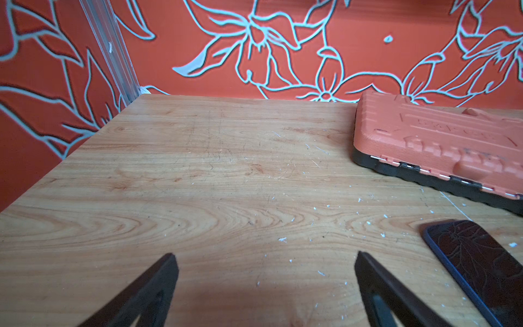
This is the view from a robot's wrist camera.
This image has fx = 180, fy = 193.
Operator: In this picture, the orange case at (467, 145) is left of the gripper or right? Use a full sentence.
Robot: To line up with the orange case at (467, 145), the gripper must shift right.
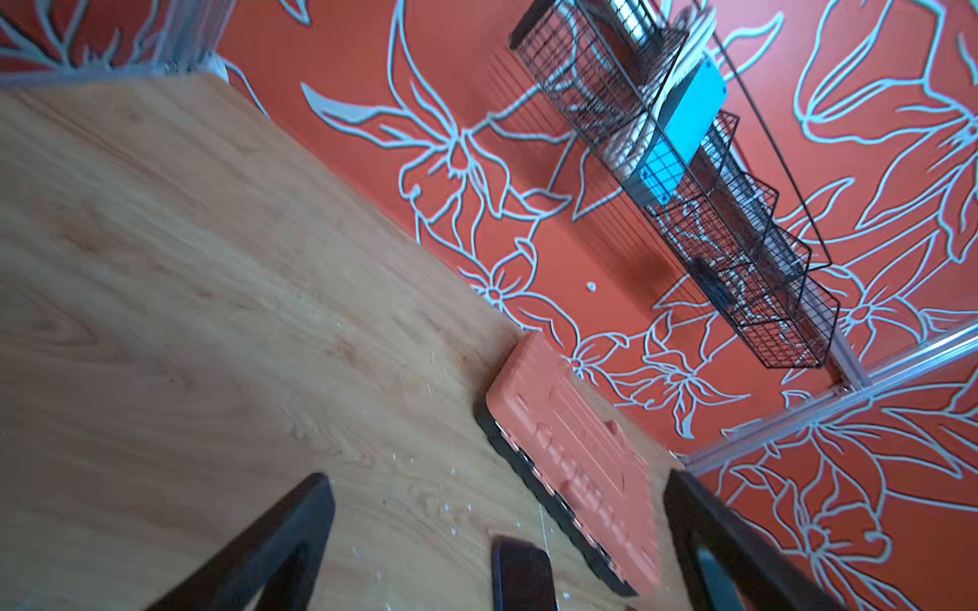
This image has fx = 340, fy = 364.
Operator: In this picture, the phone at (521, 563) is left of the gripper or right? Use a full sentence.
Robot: To line up with the phone at (521, 563), the gripper must shift right.
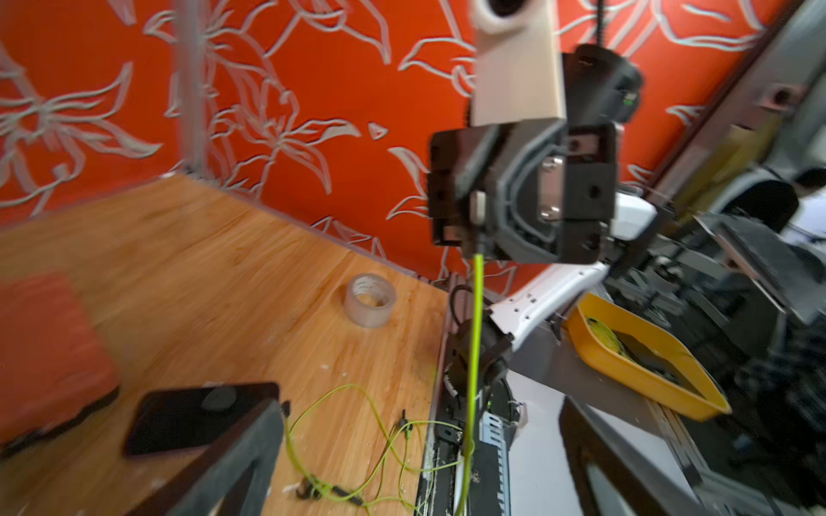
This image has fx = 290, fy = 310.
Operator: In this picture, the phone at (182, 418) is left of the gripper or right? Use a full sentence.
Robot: To line up with the phone at (182, 418), the gripper must shift left.
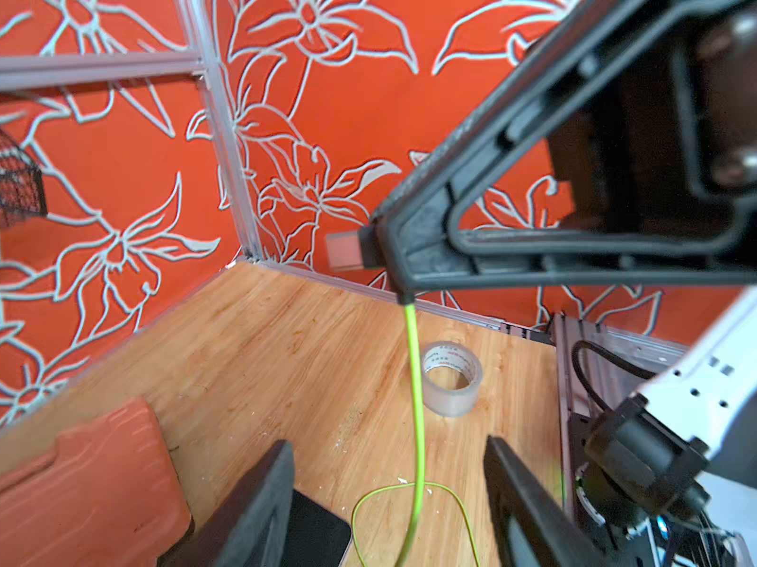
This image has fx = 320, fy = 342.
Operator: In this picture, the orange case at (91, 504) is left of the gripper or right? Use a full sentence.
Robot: To line up with the orange case at (91, 504), the gripper must shift left.
